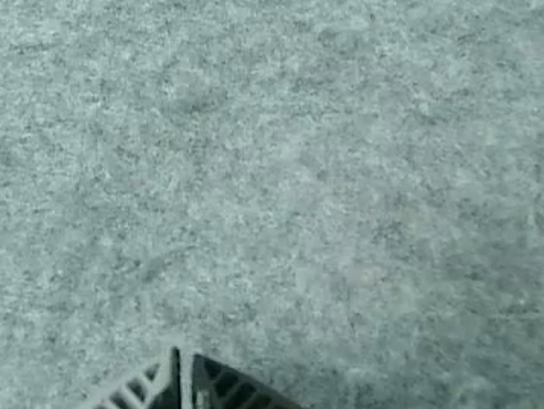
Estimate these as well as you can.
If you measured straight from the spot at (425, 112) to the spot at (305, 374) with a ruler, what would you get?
I'd say 0.068 m.

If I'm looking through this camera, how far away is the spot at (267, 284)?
That's 0.152 m.

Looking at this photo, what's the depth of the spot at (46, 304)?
Around 0.146 m.

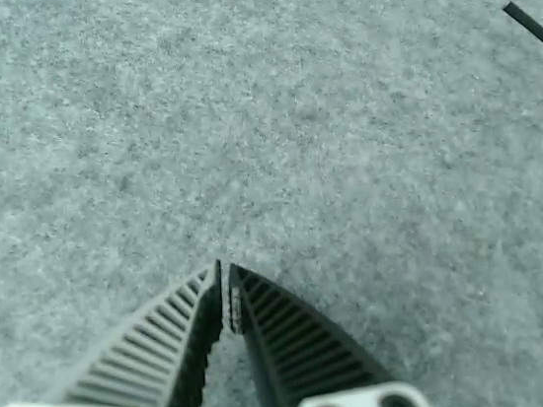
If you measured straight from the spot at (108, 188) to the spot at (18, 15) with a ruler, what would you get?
I'd say 0.072 m.

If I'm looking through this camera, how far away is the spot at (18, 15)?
That's 0.154 m.

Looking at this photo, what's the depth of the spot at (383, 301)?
Around 0.148 m.

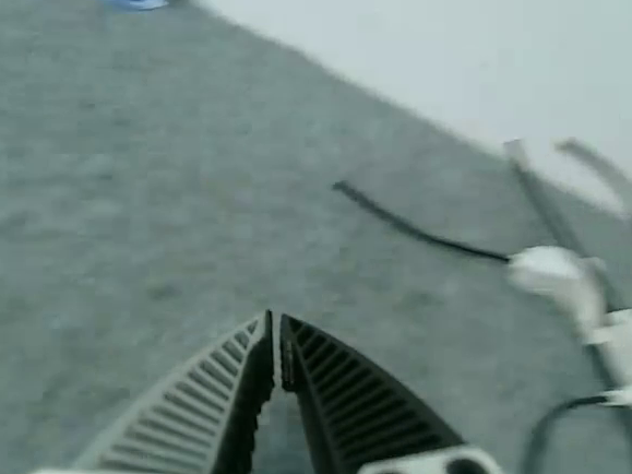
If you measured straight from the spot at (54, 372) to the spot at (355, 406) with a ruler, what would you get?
I'd say 0.108 m.

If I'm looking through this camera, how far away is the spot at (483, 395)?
That's 0.212 m.

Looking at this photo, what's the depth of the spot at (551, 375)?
Around 0.233 m.

